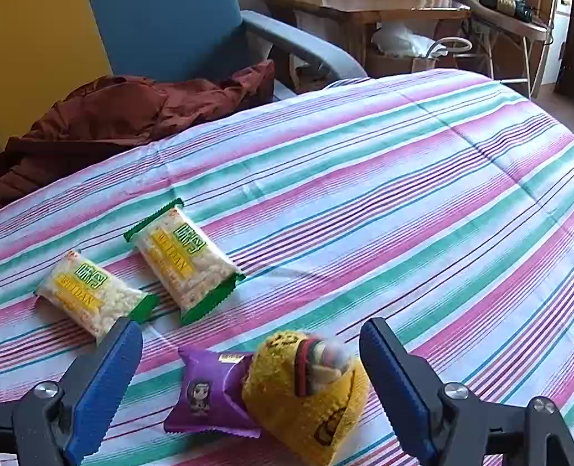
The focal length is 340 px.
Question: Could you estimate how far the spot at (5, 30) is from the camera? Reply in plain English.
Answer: The estimated depth of the spot at (5, 30) from the camera is 518mm.

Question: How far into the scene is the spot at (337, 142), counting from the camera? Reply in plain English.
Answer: From the look of it, the spot at (337, 142) is 363mm from the camera.

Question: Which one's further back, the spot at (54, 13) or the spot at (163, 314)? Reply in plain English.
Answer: Comparing how far the spot at (54, 13) and the spot at (163, 314) are from the camera, the farther is the spot at (54, 13).

